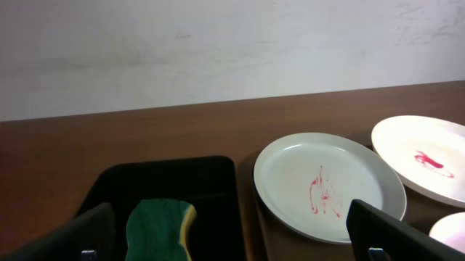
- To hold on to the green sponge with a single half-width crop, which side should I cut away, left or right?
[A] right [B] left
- A
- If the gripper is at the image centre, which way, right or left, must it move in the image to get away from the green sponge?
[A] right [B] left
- A
